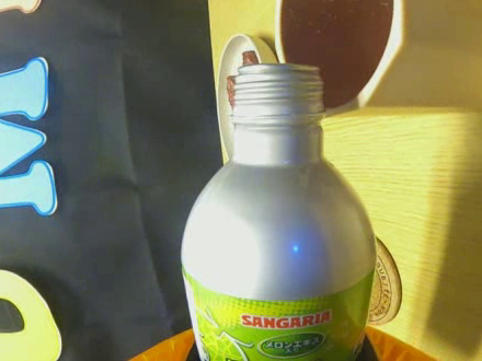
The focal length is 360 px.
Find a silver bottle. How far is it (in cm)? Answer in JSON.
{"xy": [279, 239], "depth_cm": 9.1}
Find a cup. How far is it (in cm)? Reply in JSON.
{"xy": [479, 36], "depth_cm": 10.6}
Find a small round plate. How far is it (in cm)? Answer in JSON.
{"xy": [245, 49], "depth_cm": 43.6}
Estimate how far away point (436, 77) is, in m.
0.115
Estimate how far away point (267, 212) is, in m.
0.093
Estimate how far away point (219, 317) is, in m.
0.097
